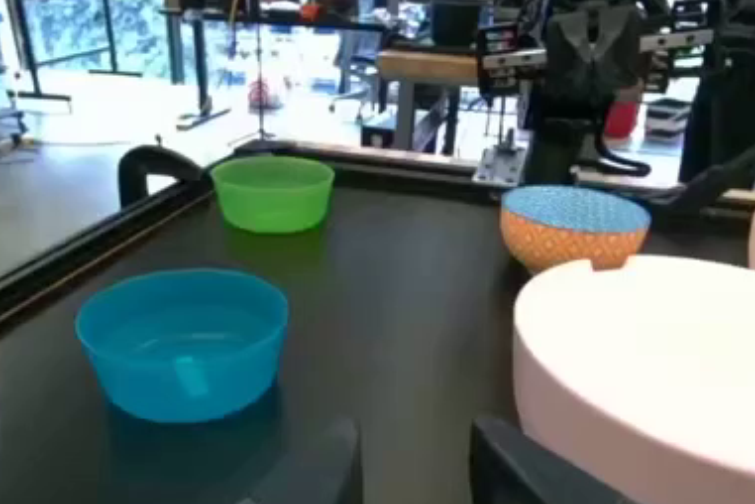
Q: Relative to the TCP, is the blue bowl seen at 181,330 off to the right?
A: nope
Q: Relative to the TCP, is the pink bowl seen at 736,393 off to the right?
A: yep
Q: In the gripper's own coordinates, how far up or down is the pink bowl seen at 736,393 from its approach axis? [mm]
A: The up/down offset of the pink bowl seen at 736,393 from the tool axis, in the gripper frame, is 81 mm down.
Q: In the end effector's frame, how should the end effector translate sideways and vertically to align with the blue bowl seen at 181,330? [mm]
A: You'd move 124 mm to the left and 80 mm down.
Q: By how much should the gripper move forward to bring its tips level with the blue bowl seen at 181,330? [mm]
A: 293 mm from the fingertips.
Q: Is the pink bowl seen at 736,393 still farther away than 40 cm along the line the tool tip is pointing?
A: nope
